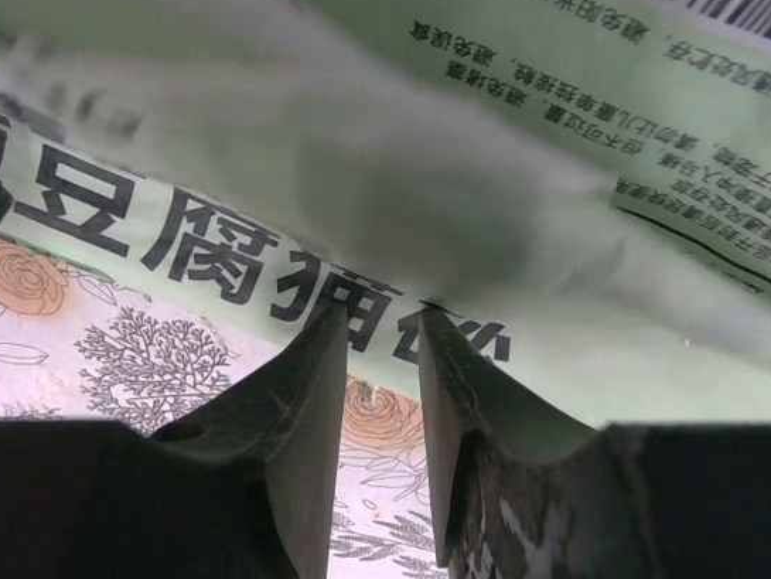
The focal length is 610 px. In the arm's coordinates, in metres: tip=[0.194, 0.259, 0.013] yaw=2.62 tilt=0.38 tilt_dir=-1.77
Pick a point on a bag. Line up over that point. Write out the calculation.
Bag: at (657, 82)
Where the gripper would land: (382, 316)
Offset right in the picture ≈ 0.045 m
Offset up in the picture ≈ 0.066 m
Picture right, in the arm's axes = (cos(yaw), sin(yaw)) = (cos(2.62), sin(2.62)) = (-0.867, 0.498)
Picture up, in the arm's axes = (-sin(yaw), cos(yaw)) = (-0.498, -0.867)
Move = offset right × picture right + offset up × picture up = 0.045 × (-0.867, 0.498) + 0.066 × (-0.498, -0.867) = (-0.072, -0.035) m
New position = tip + move = (0.194, 0.259) + (-0.072, -0.035) = (0.122, 0.224) m
Length of the move = √((-0.072)² + (-0.035)²) = 0.080 m
Lined up to begin with (within 0.02 m)? 0.080 ≥ 0.02, so no
